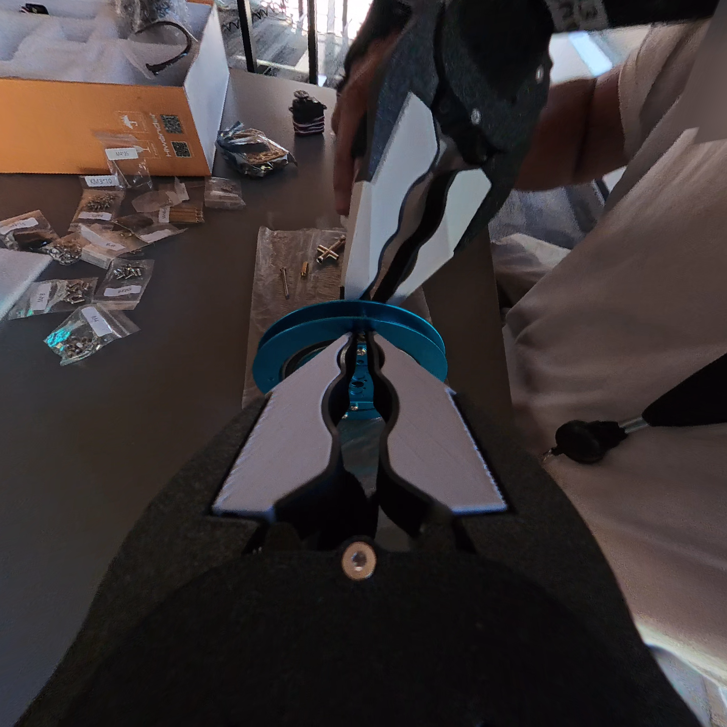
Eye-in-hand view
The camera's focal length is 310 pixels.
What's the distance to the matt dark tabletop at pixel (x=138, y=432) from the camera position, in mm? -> Seen from the camera, the matt dark tabletop at pixel (x=138, y=432) lies at a depth of 223 mm.
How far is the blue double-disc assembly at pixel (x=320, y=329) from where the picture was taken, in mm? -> Relative to the camera, the blue double-disc assembly at pixel (x=320, y=329) sits at a depth of 153 mm.
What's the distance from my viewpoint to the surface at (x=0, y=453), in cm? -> Looking through the camera, the surface at (x=0, y=453) is about 20.5 cm away.
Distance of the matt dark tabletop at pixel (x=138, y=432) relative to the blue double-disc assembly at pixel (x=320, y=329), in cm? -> Measured in 3D, the distance from the blue double-disc assembly at pixel (x=320, y=329) to the matt dark tabletop at pixel (x=138, y=432) is 17.3 cm.
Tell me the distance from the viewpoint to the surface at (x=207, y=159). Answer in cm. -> The surface at (x=207, y=159) appears at a camera distance of 36.8 cm.
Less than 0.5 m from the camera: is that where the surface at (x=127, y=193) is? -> Yes.
